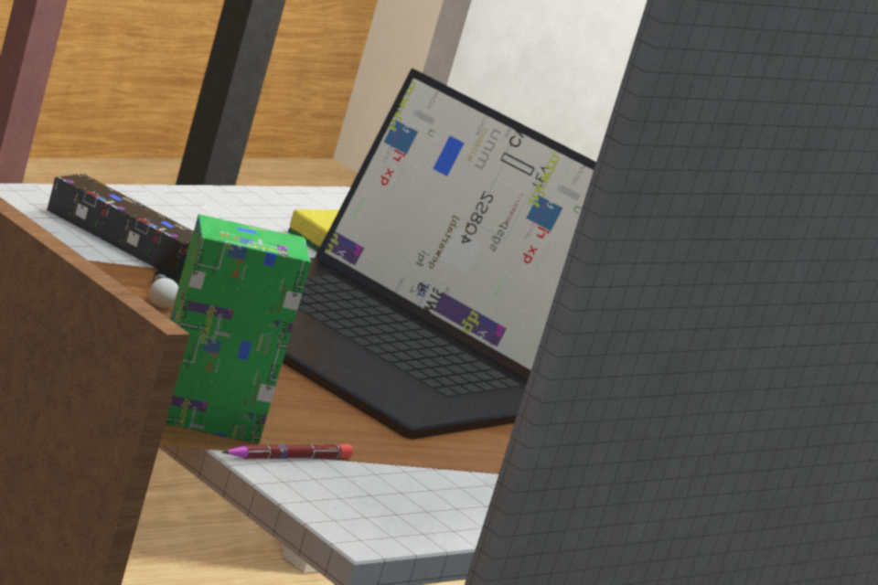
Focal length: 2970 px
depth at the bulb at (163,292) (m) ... 2.8
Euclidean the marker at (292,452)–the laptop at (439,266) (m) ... 0.5
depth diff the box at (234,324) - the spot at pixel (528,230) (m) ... -0.4
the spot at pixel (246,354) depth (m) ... 2.5
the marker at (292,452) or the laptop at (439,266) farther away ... laptop
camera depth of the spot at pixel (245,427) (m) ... 2.6
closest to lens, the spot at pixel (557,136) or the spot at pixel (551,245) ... spot at pixel (551,245)
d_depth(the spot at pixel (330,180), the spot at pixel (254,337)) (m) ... 4.0
